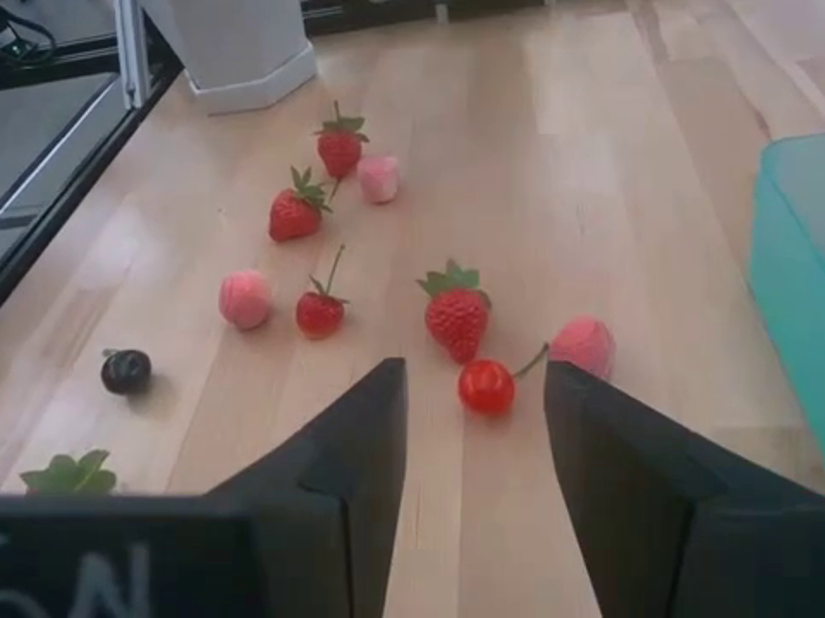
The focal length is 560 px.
**Question:** A list of the two items meant to run from left to right was accidentally written right to left. Which item heads that mistaken list, the strawberry at (456, 315) or the pink fruit at (583, 344)?
**Answer:** the pink fruit

**Question:** Excluding the object nearer the right edge of the view, which one remains, the strawberry at (456, 315) or the pink fruit at (583, 344)?
**Answer:** the strawberry

